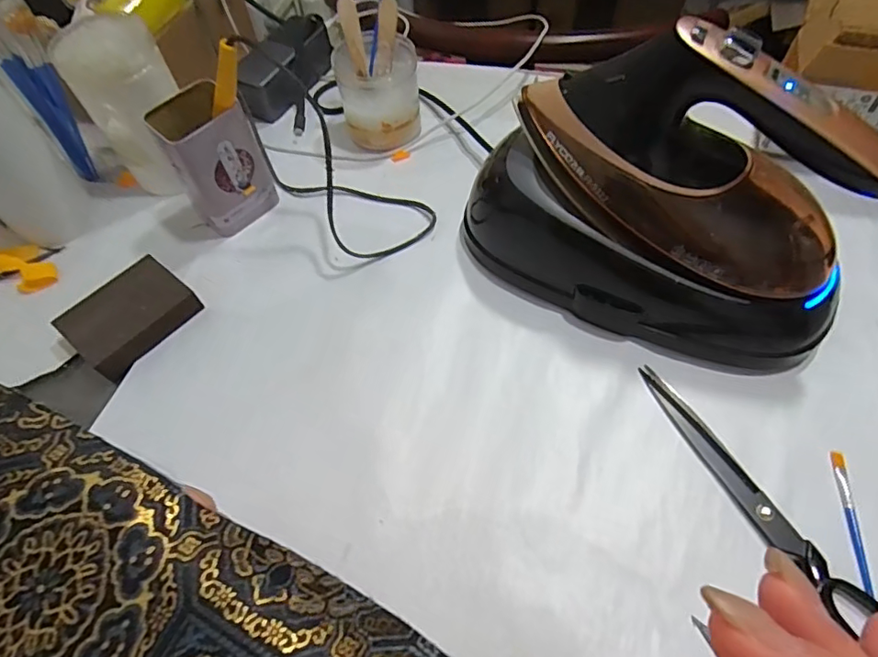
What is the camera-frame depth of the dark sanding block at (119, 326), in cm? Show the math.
Opposite edges: (79, 356), (173, 274)
True size across the line of sight ≈ 11.0 cm
Apparent size = √((173 − 79)² + (356 − 274)²) = 125 px
Focal length ≈ 540 px
Depth = focal length × true size ÷ apparent size = 540 × 11.0 ÷ 125 = 47.5 cm
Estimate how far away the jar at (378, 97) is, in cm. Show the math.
Opposite edges: (399, 34), (399, 148)
True size across the line of sight ≈ 12.0 cm
Apparent size = 148 − 34 = 114 px
Depth = focal length × true size ÷ apparent size = 540 × 12.0 ÷ 114 = 56.8 cm
